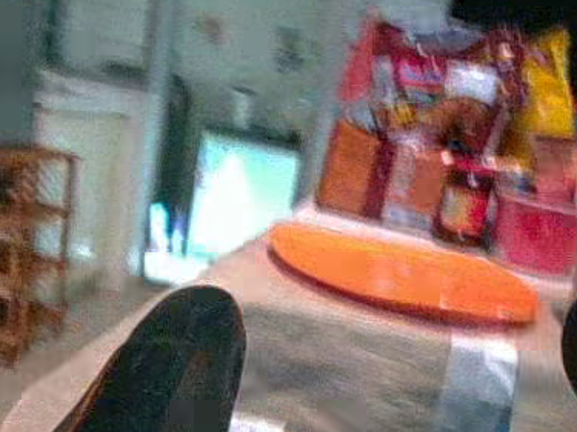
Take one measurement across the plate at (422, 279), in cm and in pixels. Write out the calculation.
True span: about 21.6 cm
Edge pixels: (266, 241), (539, 309)
Span in pixels = sqrt((539 - 266)^2 + (309 - 241)^2) = 281 px
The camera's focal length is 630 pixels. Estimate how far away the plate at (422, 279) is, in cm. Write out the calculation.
Distance = focal length * true span / span in pixels = 630 * 21.6 / 281 = 48.4 cm
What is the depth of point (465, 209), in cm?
74.8
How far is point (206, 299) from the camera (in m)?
0.091
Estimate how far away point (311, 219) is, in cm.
74.0
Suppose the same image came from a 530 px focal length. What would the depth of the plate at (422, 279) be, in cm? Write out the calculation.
Distance = focal length * true span / span in pixels = 530 * 21.6 / 281 = 40.7 cm
